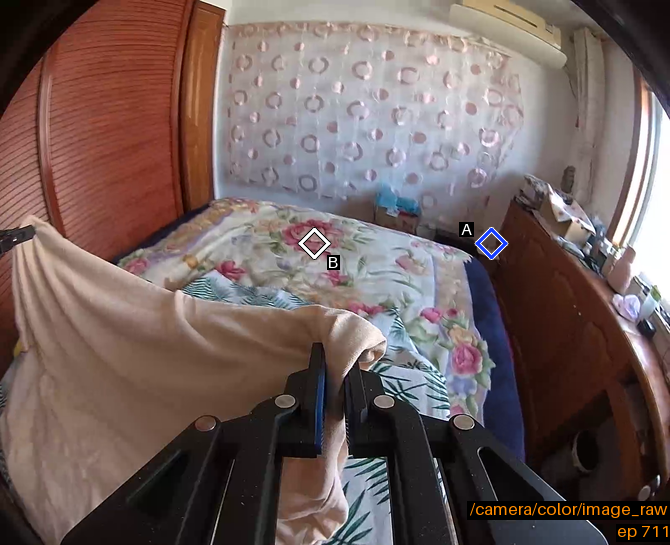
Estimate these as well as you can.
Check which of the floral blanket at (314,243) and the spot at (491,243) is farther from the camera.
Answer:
the spot at (491,243)
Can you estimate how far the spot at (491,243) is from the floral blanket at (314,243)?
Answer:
1.53m
